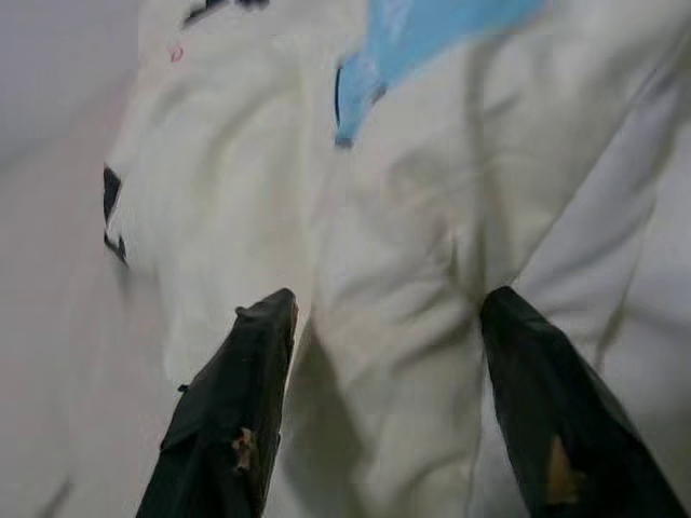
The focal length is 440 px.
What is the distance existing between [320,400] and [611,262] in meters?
0.08

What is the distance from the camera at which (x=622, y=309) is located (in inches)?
4.31

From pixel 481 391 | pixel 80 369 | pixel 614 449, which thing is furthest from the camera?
pixel 80 369

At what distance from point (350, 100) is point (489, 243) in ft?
0.24

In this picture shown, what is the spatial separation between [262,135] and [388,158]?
0.11 m

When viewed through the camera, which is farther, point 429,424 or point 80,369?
point 80,369

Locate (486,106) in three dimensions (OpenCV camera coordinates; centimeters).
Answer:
(3.3, -3.4, 10.1)

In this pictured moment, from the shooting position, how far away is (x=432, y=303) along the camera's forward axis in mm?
96

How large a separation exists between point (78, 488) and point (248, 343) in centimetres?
29.6

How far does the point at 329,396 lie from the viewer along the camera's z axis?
0.10 metres

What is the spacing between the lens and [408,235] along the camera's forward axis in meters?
0.10

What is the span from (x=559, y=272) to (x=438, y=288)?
0.04 meters

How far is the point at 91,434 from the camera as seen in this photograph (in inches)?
12.31

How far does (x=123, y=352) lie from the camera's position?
34.7cm

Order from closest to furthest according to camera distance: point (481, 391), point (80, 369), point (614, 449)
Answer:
point (614, 449)
point (481, 391)
point (80, 369)

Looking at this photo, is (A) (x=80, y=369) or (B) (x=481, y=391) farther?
(A) (x=80, y=369)

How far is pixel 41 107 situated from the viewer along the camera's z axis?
0.88 m

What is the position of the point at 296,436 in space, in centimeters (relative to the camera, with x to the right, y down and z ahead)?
(-1.1, 4.2, 10.0)

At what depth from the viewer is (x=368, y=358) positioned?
0.319 ft

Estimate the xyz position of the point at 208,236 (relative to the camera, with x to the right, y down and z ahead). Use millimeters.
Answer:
(-56, -7, 180)

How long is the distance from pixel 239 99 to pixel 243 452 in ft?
0.61

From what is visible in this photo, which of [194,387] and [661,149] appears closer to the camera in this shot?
[194,387]

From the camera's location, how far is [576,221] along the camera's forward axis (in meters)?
0.11
